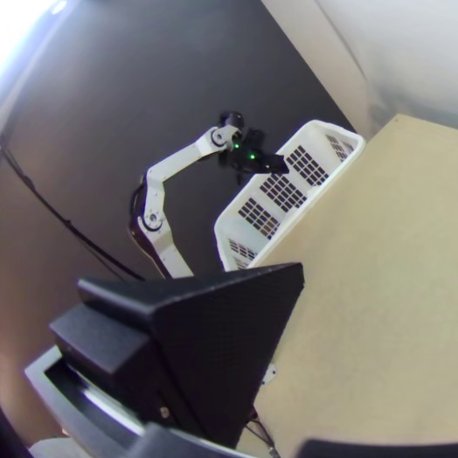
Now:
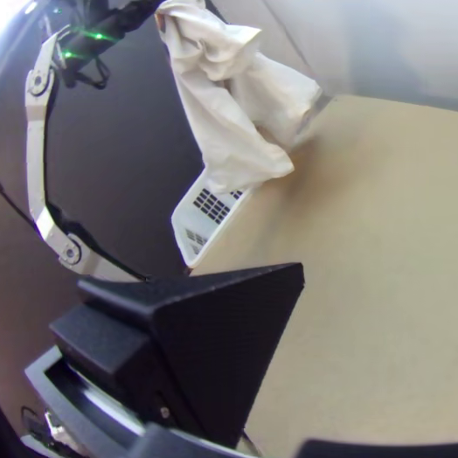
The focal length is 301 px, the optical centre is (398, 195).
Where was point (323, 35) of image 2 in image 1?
[383, 48]
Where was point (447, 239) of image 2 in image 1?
out of view
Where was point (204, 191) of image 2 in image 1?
[250, 201]
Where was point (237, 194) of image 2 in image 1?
[286, 206]
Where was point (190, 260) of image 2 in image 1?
hidden
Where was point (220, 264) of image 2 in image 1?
hidden
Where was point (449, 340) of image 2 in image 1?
out of view
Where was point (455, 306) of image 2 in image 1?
out of view
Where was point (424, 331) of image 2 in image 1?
out of view
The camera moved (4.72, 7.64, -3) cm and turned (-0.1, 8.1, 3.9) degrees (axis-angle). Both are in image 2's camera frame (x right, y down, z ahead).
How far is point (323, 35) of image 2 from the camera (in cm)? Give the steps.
Match in image 1: (383, 48)
Lens distortion: too large to triangulate
Estimated depth ≈ 87.8 cm
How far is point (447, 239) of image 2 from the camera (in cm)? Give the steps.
Match in image 1: out of view, so can't triangulate
Estimated depth ≈ 44.9 cm
